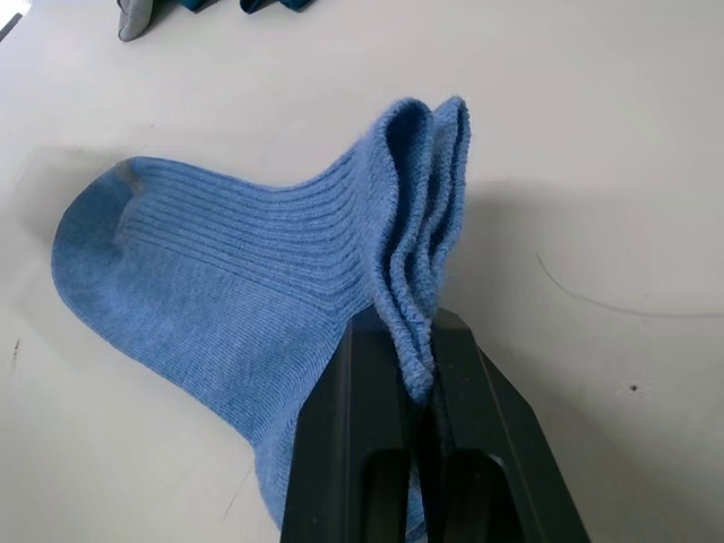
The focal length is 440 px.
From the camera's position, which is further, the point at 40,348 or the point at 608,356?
the point at 40,348

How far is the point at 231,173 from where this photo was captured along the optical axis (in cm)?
19.7

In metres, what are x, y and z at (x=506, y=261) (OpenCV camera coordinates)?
(0.039, -0.002, 0.118)

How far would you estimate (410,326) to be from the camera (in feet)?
0.235

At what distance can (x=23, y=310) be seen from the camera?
23.6 cm

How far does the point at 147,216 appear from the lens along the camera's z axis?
0.187m

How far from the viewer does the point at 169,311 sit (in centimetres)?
16.2

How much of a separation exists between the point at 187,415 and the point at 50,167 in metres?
0.260

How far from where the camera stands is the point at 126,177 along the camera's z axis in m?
0.203

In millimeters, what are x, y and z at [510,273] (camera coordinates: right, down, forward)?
(39, 1, 117)

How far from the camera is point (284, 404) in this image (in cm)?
11.9

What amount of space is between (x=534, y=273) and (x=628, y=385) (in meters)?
0.034

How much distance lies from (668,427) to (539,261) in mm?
46

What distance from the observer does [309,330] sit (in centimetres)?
12.2

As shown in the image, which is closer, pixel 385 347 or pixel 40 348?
pixel 385 347

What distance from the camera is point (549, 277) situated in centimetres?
11.2

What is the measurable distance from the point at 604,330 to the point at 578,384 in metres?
0.014

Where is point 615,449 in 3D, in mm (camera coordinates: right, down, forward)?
(53, 37, 91)

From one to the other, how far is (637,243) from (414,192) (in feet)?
0.203

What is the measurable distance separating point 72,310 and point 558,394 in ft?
0.631

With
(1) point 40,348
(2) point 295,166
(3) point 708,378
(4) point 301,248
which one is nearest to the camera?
(3) point 708,378

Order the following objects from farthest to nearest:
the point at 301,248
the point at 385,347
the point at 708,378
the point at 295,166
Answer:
the point at 295,166
the point at 301,248
the point at 708,378
the point at 385,347

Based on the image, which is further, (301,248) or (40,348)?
(40,348)
